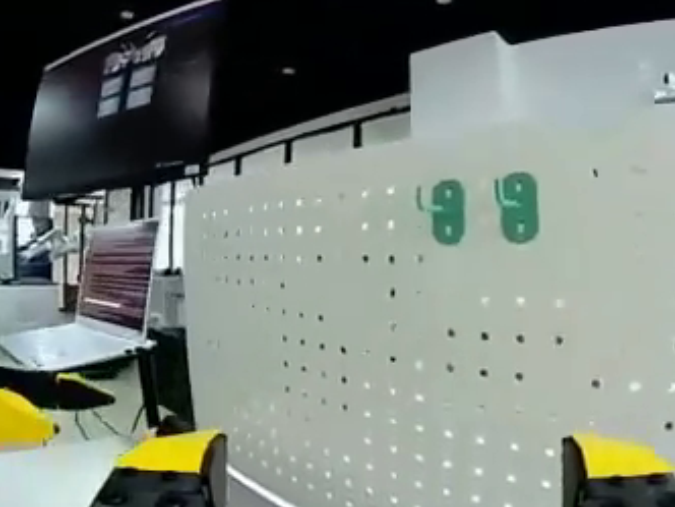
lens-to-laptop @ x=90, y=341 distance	2.5 feet
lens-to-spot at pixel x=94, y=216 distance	11.9 feet
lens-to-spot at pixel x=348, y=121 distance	13.1 feet
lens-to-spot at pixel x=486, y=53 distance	8.5 feet
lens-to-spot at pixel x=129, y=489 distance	0.2 feet
